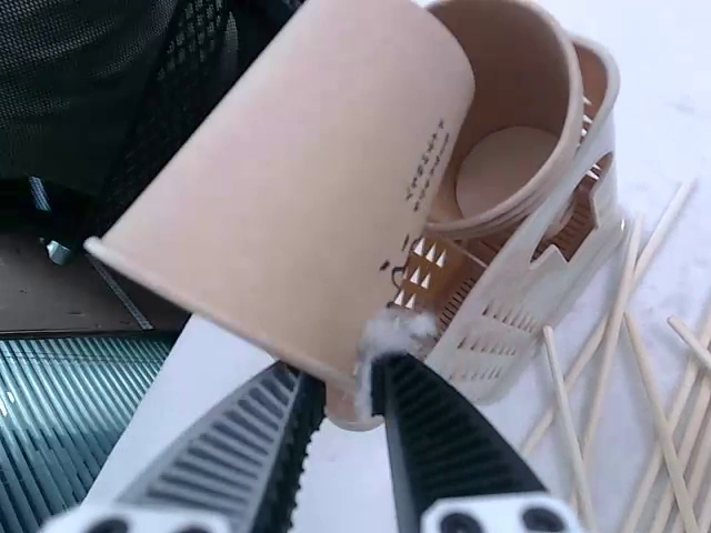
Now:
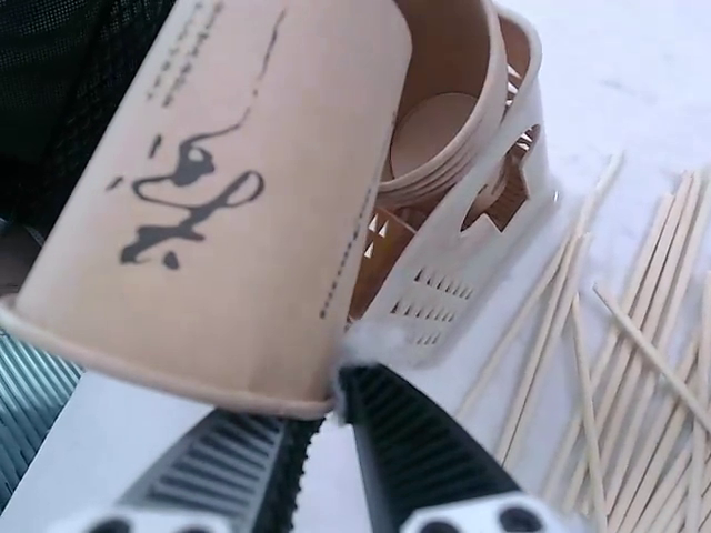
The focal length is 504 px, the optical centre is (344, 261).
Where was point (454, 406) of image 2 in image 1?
[518, 444]
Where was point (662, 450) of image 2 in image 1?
out of view
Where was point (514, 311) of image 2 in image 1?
[581, 344]
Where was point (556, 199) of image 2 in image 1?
[622, 226]
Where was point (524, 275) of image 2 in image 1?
[591, 307]
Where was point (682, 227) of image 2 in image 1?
out of view
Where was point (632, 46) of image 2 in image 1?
[698, 71]
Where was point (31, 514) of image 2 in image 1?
out of view
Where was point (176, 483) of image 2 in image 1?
on the gripper
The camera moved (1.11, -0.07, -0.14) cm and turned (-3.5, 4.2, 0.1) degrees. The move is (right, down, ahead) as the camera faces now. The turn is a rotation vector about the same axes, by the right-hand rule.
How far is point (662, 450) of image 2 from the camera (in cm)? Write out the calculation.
Same point in image 1: out of view, so can't triangulate
Estimated depth ~ 25.1 cm
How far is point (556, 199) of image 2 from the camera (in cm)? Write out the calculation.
Same point in image 1: (622, 226)
Lens distortion: small
With the camera's turn undone = (622, 226) rotated by (3.5, -4.2, -0.1) degrees = (577, 196)
Disparity in x = 577 - 556 = 21 px
Pixels from centre = 577 - 344 = 233 px
Depth = (focal length * move right - pixels from centre * move ahead) / disparity = (504 * 1.11 - 233 * (-0.14)) / 21 = (559.44 - (-32.62)) / 21 = 592.06 / 21 = 28.2 cm
